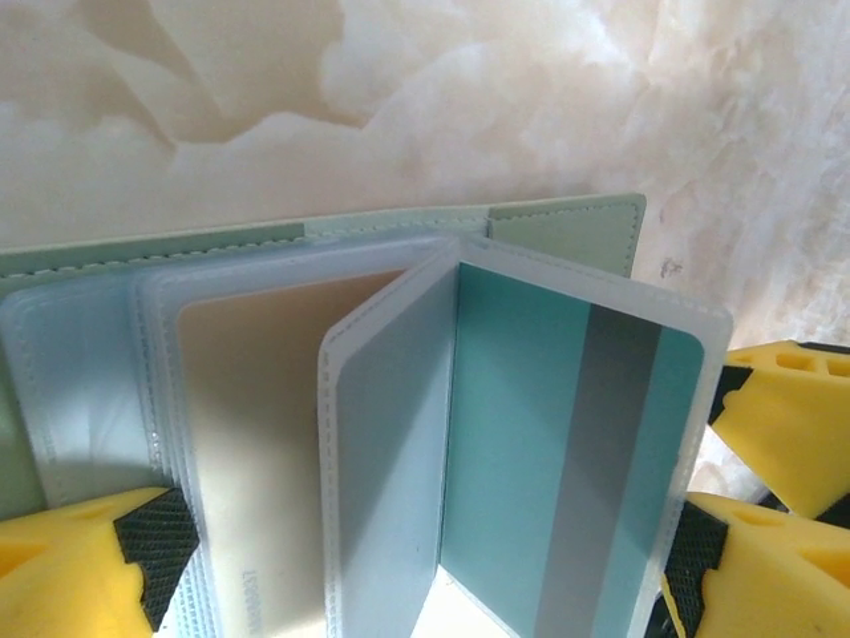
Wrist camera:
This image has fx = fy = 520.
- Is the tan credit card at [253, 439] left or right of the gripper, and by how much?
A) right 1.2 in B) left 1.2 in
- B
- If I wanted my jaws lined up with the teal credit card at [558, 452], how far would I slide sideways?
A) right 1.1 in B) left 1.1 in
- A
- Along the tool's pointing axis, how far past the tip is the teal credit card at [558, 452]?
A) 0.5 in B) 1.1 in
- A
